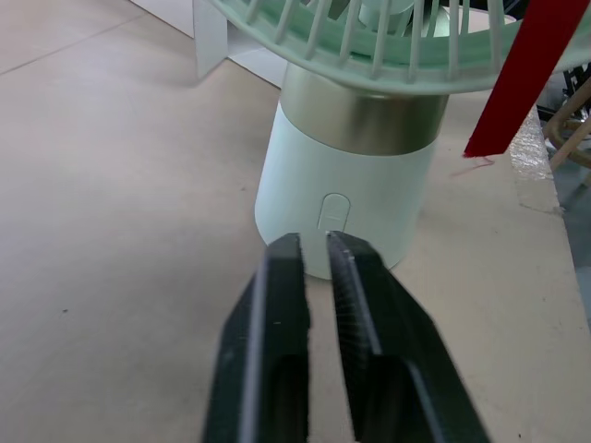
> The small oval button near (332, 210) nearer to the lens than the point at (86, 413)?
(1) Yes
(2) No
2
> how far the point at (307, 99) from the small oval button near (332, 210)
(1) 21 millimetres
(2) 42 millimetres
2
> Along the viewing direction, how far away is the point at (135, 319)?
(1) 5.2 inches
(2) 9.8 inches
1
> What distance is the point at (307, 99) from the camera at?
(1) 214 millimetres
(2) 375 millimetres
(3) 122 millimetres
3
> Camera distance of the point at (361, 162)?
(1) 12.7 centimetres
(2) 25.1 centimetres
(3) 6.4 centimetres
1
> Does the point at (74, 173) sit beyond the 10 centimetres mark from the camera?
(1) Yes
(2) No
1
